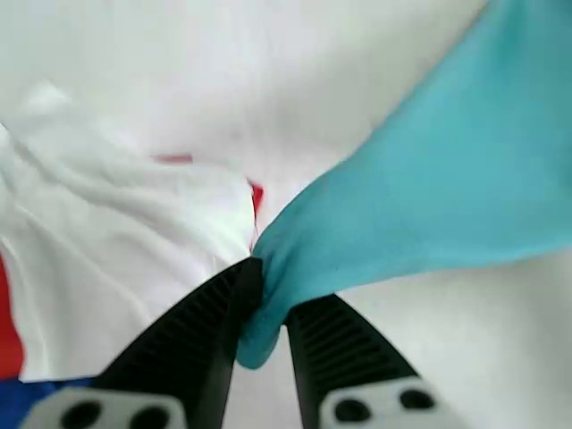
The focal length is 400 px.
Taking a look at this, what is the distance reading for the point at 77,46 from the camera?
31.4cm

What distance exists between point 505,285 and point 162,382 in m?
0.246

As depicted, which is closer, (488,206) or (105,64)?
(488,206)

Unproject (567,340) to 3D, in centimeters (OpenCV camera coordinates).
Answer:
(17.9, 8.0, 25.5)

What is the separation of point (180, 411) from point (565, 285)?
26.8 cm

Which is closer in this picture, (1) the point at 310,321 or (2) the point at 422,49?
(1) the point at 310,321

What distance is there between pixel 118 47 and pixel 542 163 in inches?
11.92

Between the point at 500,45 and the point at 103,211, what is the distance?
26.2 centimetres

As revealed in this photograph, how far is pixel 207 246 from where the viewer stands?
244 millimetres

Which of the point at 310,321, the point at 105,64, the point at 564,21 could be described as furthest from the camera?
the point at 105,64

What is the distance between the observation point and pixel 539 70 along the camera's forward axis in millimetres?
242

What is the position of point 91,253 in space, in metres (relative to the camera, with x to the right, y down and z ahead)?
(-0.123, 0.025, 0.257)

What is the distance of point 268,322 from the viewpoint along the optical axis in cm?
12.2

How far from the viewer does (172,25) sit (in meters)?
0.296

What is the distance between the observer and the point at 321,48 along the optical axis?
27.5cm

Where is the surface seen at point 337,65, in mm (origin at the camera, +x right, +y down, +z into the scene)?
(35, -100, 274)

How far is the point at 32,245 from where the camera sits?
0.852 ft

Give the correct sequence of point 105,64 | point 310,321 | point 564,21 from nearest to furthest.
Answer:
1. point 310,321
2. point 564,21
3. point 105,64

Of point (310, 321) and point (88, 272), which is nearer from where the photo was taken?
point (310, 321)

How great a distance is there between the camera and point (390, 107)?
26.9cm

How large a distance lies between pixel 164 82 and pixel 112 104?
0.151 ft

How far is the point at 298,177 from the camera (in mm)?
285

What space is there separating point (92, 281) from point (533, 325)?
0.935 ft
